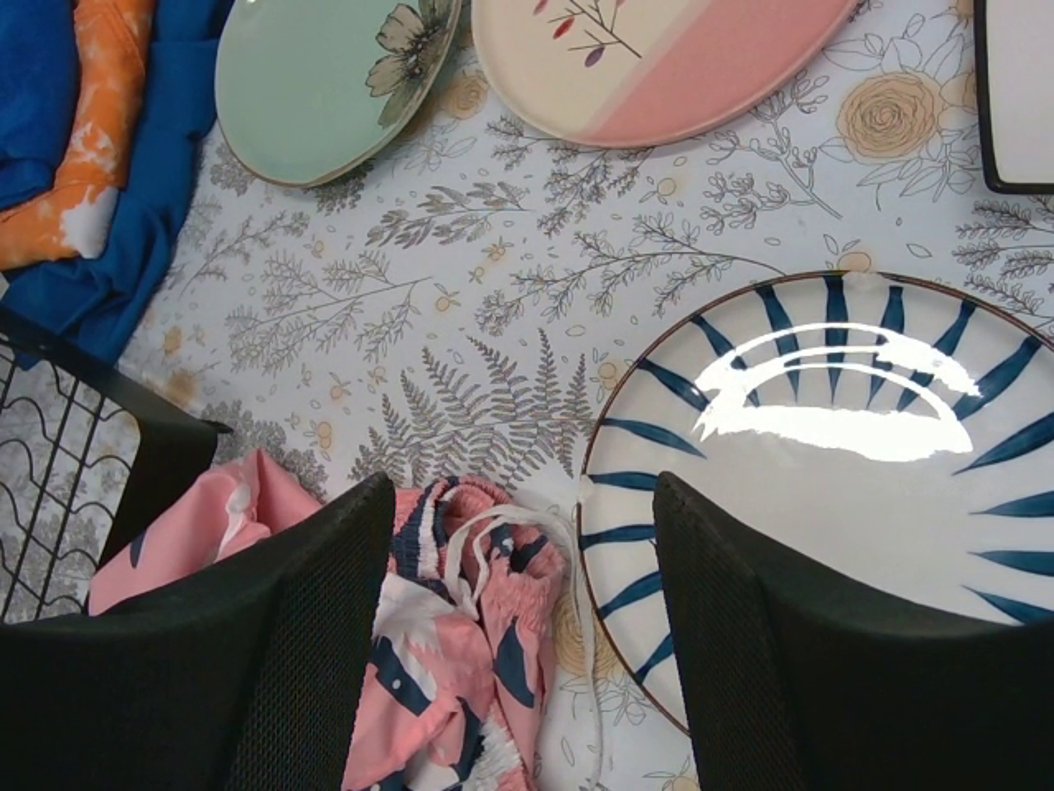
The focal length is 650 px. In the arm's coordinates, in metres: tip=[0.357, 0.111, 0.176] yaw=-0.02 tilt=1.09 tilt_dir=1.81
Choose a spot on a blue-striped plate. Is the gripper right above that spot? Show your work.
Blue-striped plate: at (865, 416)
Going straight down, the gripper lands at: (683, 496)
Error right in the image: about 0.075 m
Error up in the image: about 0.031 m
Image right, in the arm's axes = (cos(yaw), sin(yaw)) = (cos(-0.02), sin(-0.02)) = (1.000, -0.020)
Image up, in the arm's axes = (-sin(yaw), cos(yaw)) = (0.020, 1.000)
Move = error right * image right + error up * image up = 0.075 * (1.000, -0.020) + 0.031 * (0.020, 1.000) = (0.076, 0.029) m
Goal = tip + move = (0.357, 0.111) + (0.076, 0.029) = (0.433, 0.140) m
Distance to move = sqrt(0.076^2 + 0.029^2) = 0.081 m
Lined up (within 0.02 m)? 0.081 >= 0.02, so no
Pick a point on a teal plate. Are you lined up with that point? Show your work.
Teal plate: at (320, 78)
Going straight down, the gripper lands at: (683, 496)
Error right in the image: about -0.218 m
Error up in the image: about 0.268 m
Image right, in the arm's axes = (cos(yaw), sin(yaw)) = (cos(-0.02), sin(-0.02)) = (1.000, -0.020)
Image up, in the arm's axes = (-sin(yaw), cos(yaw)) = (0.020, 1.000)
Move = error right * image right + error up * image up = -0.218 * (1.000, -0.020) + 0.268 * (0.020, 1.000) = (-0.213, 0.272) m
Goal = tip + move = (0.357, 0.111) + (-0.213, 0.272) = (0.144, 0.383) m
Distance to move = sqrt((-0.213)^2 + 0.272^2) = 0.345 m
Lined up (within 0.02 m)? 0.345 >= 0.02, so no
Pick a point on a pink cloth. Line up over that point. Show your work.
Pink cloth: at (455, 684)
Going straight down, the gripper lands at: (683, 496)
Error right in the image: about -0.093 m
Error up in the image: about -0.082 m
Image right, in the arm's axes = (cos(yaw), sin(yaw)) = (cos(-0.02), sin(-0.02)) = (1.000, -0.020)
Image up, in the arm's axes = (-sin(yaw), cos(yaw)) = (0.020, 1.000)
Move = error right * image right + error up * image up = -0.093 * (1.000, -0.020) + (-0.082) * (0.020, 1.000) = (-0.095, -0.080) m
Goal = tip + move = (0.357, 0.111) + (-0.095, -0.080) = (0.262, 0.031) m
Distance to move = sqrt((-0.095)^2 + (-0.080)^2) = 0.124 m
Lined up before moving (within 0.02 m)? 0.124 >= 0.02, so no
